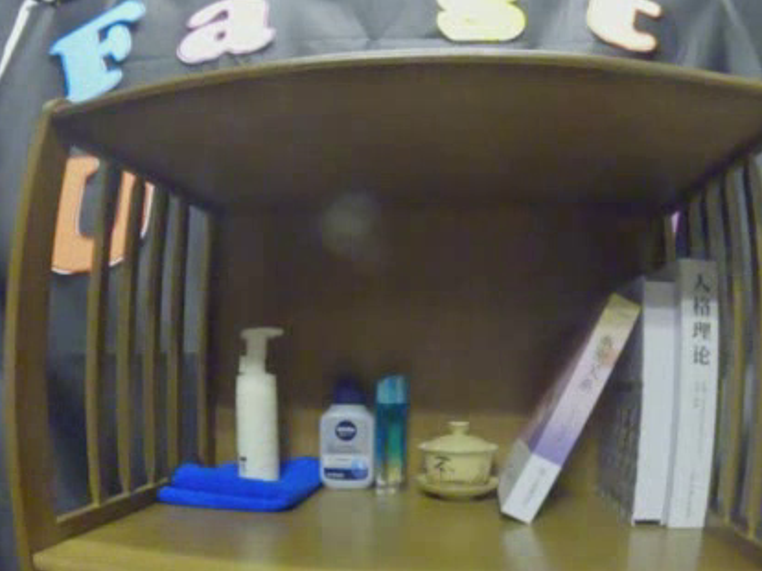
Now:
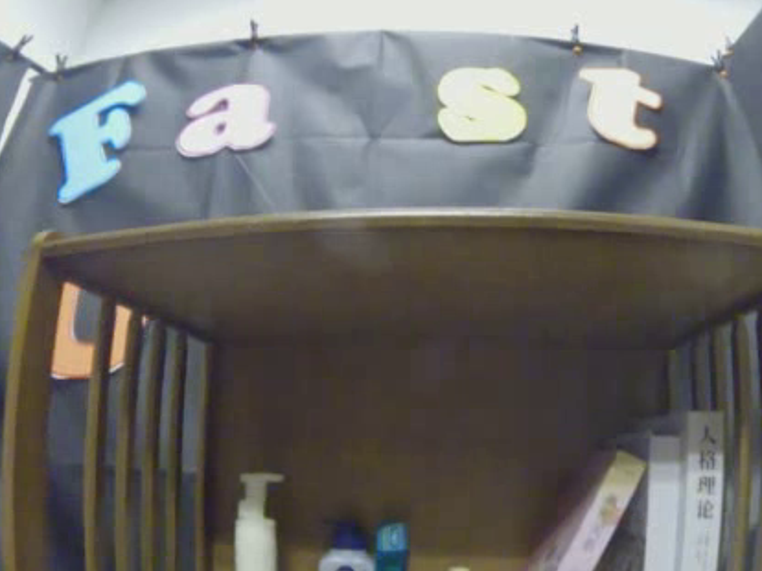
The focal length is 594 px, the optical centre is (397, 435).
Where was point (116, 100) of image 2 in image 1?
[116, 18]
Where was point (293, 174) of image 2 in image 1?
hidden
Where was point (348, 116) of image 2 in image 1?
[347, 21]
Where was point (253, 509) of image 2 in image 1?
[253, 364]
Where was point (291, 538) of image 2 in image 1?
[292, 396]
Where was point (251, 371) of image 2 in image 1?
[253, 240]
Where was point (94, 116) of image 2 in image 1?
[94, 34]
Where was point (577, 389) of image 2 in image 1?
[573, 253]
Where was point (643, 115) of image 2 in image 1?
[642, 21]
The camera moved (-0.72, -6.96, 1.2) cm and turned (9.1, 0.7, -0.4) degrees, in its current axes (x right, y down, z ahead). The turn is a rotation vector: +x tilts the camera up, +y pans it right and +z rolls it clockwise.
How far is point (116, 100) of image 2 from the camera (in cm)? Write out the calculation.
Match in image 1: (116, 18)
Lens distortion: too large to triangulate
Depth by eye ≈ 103.9 cm
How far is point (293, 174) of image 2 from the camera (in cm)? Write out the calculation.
Match in image 1: hidden, so can't triangulate
Depth by eye ≈ 101.9 cm
